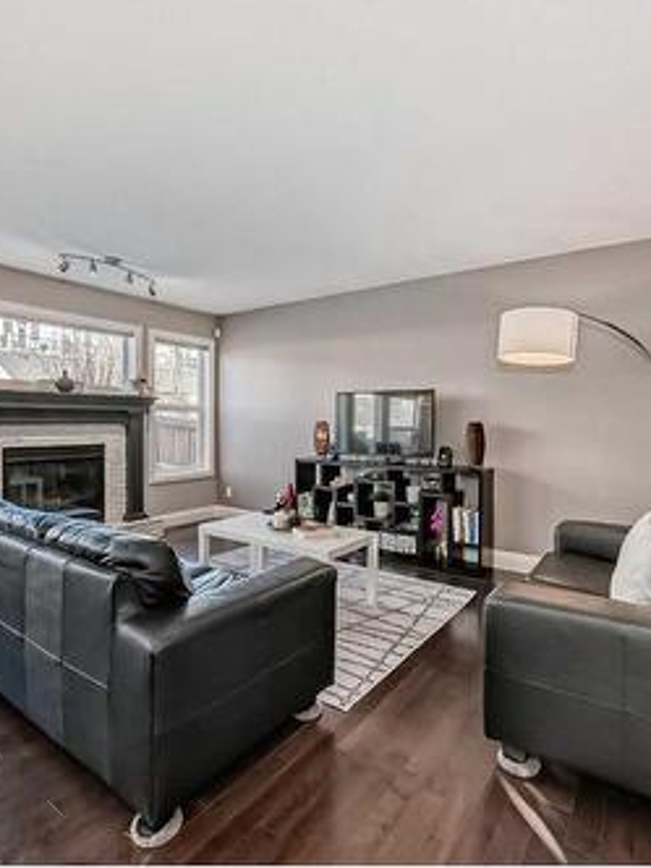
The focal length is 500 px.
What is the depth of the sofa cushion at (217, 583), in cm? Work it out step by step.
Edges: (188, 585), (246, 573)
True size: about 27.0 cm
Size in the image = sqrt((246 - 188)^2 + (585 - 573)^2) = 59 px
Depth = focal length * true size / size in the image = 500 * 27.0 / 59 = 228.8 cm
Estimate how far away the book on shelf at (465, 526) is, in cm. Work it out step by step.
Edges: (465, 506), (465, 545)
True size: about 29.7 cm
Size in the image = 545 - 506 = 39 px
Depth = focal length * true size / size in the image = 500 * 29.7 / 39 = 380.8 cm
